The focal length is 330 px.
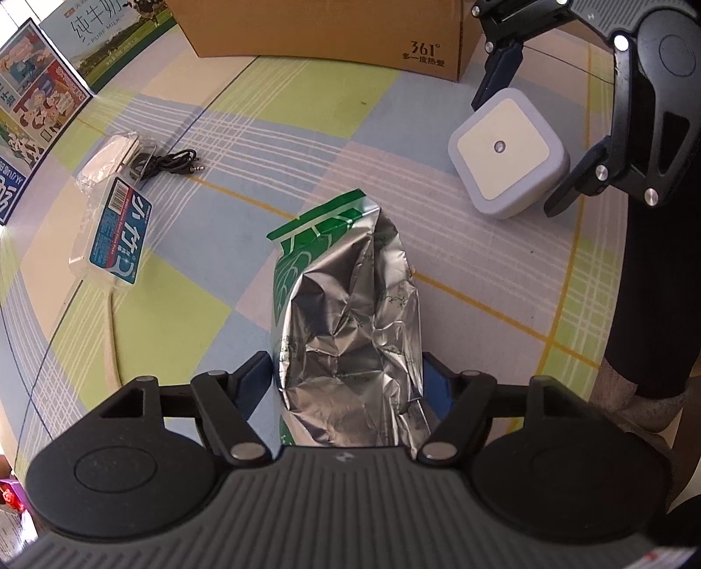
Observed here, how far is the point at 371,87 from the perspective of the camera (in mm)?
263

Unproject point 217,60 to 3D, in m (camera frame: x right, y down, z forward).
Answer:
(-0.166, -0.282, 0.321)

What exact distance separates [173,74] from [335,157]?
306 millimetres

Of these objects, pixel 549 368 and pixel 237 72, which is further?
pixel 237 72

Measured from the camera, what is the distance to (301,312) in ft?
0.41

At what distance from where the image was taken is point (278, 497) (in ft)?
0.16

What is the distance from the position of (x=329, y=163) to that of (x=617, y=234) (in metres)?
0.23

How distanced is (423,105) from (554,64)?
19.0 centimetres

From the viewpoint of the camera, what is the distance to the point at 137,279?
0.23 meters

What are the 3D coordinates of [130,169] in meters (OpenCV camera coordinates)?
(-0.201, -0.105, 0.241)

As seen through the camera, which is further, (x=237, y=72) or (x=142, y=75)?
(x=142, y=75)

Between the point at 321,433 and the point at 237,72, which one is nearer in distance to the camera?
the point at 321,433

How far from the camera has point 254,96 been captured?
11.22 inches

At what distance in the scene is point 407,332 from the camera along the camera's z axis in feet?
0.41

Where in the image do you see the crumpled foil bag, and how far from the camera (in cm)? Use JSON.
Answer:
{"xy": [345, 314], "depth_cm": 12.6}

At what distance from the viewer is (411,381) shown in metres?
0.12

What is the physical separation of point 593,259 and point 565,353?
2.78 inches

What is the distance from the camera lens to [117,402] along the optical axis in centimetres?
7.1
